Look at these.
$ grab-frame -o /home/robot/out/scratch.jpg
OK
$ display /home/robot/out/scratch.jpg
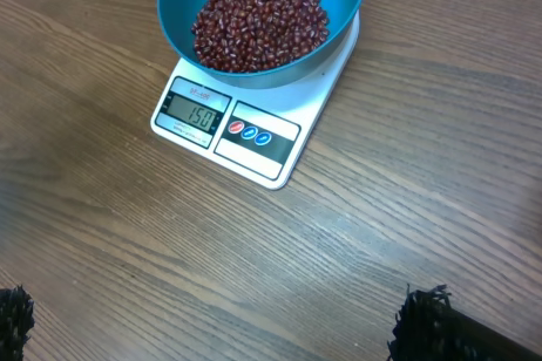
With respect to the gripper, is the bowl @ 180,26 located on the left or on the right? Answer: The lateral correction needed for the bowl @ 180,26 is to the left.
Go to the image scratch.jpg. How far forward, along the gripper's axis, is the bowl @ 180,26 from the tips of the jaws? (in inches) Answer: Looking down the gripper's axis, the fingertips are behind the bowl @ 180,26 by 11.4 inches.
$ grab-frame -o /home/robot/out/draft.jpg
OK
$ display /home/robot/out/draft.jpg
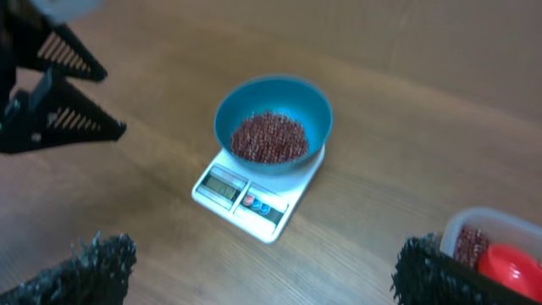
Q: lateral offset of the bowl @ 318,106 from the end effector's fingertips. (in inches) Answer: Measured sideways from the fingers, the position of the bowl @ 318,106 is 2.9 inches right.
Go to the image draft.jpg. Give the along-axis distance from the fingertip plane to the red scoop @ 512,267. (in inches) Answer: The red scoop @ 512,267 lies ahead of the gripper tips, along the gripper axis, by 5.9 inches.
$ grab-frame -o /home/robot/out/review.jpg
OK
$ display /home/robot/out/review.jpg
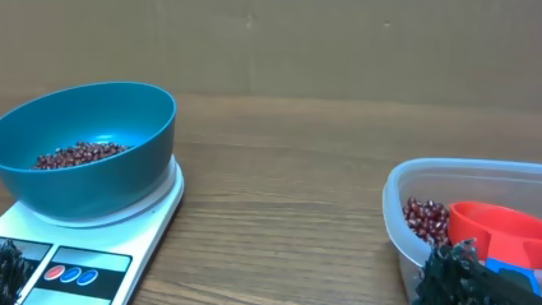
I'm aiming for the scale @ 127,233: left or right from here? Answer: Compared with the jaws, the scale @ 127,233 is off to the left.
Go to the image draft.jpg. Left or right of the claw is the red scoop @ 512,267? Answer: The red scoop @ 512,267 lies to the gripper's right.
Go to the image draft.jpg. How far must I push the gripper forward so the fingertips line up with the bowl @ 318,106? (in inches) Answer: The gripper's remaining advance to be level with the bowl @ 318,106 is 13.3 inches.
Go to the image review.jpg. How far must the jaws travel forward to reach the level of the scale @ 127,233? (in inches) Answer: Measured along the approach axis, the fingertips are short of the scale @ 127,233 by 8.0 inches.
